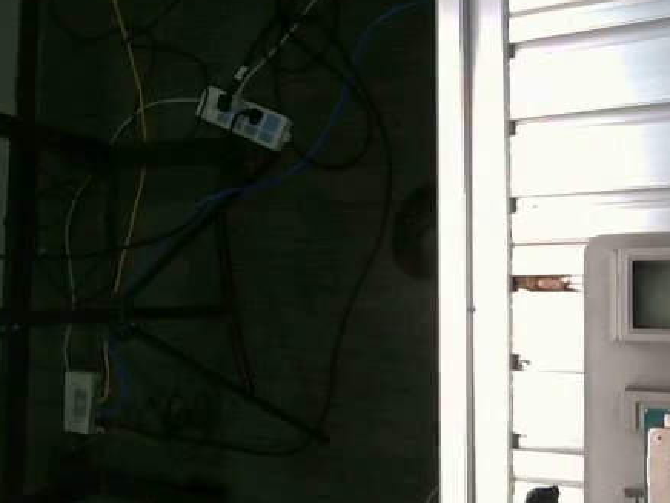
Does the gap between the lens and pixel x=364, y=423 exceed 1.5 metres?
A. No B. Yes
A
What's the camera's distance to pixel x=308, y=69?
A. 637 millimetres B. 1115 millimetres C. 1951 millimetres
B
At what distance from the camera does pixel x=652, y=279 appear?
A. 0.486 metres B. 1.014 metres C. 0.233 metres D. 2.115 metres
C
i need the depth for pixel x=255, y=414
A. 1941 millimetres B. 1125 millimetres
B
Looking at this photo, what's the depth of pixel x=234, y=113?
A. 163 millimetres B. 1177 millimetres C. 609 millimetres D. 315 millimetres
B
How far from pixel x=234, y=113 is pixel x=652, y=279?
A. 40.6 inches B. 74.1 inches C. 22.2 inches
A
